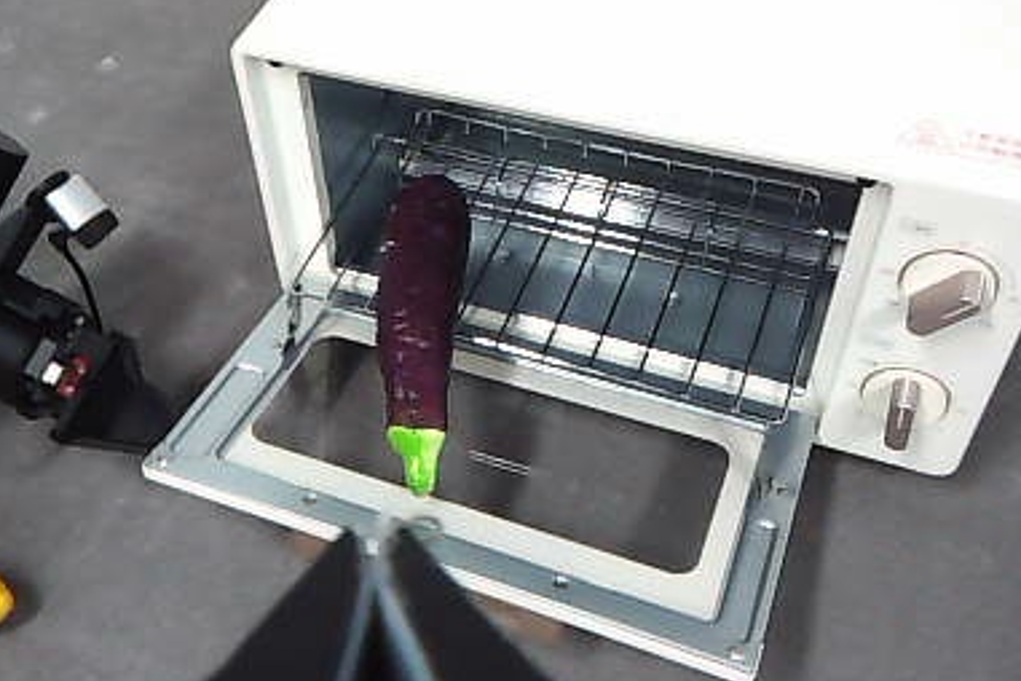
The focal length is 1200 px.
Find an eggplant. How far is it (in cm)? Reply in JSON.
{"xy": [427, 234], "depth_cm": 61.5}
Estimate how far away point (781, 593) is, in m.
0.573
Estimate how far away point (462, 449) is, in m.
0.641
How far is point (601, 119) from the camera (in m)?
0.506
